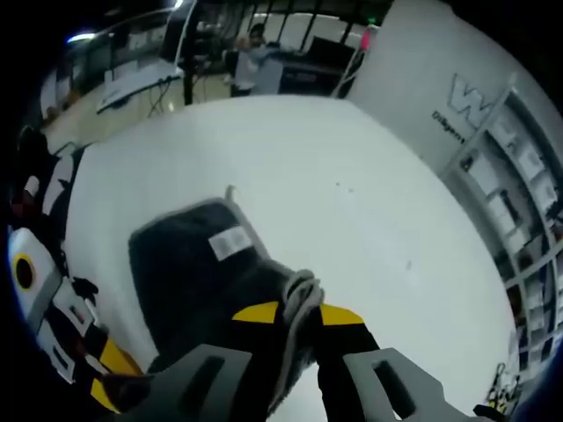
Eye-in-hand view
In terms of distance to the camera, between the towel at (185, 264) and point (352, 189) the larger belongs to point (352, 189).
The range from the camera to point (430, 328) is 25 cm.
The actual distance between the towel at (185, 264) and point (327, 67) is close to 254 cm.
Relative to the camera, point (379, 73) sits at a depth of 168 cm.
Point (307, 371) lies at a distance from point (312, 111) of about 72 cm.
